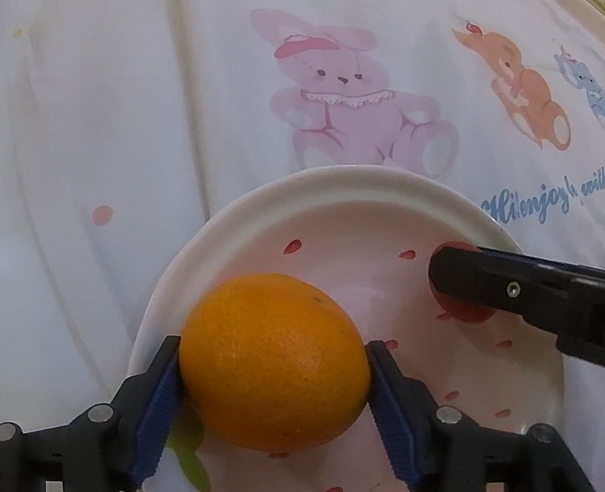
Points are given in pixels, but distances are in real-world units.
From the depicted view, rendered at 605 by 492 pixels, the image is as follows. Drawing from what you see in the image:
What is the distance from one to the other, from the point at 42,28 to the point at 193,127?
167 millimetres

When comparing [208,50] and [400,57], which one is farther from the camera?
[400,57]

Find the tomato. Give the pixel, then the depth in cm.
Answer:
[465, 313], 13.3 cm

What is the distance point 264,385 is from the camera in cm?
8.3

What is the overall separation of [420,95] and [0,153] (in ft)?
0.846

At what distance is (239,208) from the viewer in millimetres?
137

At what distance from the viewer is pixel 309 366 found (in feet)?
0.288

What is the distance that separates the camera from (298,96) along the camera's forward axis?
0.189 m

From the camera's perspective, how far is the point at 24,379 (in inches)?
4.07

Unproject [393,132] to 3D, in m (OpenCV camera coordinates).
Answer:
(0.054, -0.066, 0.193)

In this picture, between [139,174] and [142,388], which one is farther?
[139,174]

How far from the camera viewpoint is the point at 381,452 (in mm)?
135

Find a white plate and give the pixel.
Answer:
(328, 188)

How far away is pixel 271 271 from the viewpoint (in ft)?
0.484

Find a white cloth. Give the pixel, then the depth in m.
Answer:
[44,147], 0.141 m

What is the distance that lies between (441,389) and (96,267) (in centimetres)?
16.9

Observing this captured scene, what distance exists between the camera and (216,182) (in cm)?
15.7

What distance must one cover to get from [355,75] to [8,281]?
227 millimetres

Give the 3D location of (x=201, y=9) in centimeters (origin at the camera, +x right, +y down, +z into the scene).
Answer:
(-6.6, -16.5, 19.5)

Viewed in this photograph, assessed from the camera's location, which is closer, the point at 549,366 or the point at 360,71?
the point at 549,366
